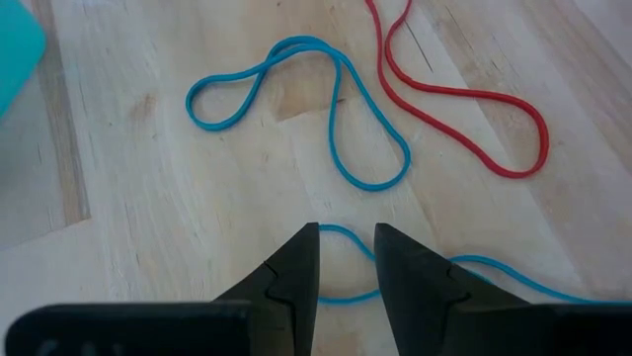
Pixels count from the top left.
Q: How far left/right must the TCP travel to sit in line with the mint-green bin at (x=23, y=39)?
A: Left: 0.146 m.
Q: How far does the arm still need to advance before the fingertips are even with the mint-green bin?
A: Approximately 0.062 m.
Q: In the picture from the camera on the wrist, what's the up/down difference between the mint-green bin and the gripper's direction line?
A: Up: 0.067 m.
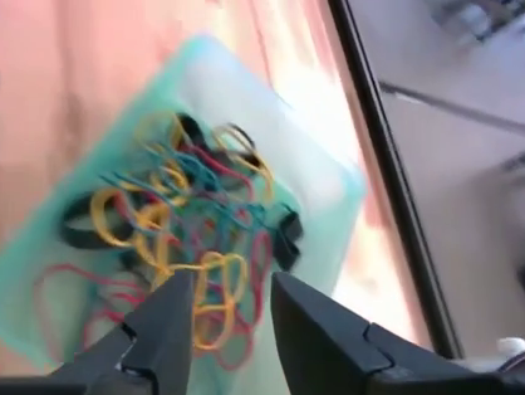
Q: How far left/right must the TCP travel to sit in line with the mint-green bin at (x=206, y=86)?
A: Left: 0.008 m.
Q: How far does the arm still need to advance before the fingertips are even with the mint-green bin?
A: Approximately 0.254 m.
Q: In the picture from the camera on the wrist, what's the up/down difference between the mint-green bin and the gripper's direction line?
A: Up: 0.043 m.
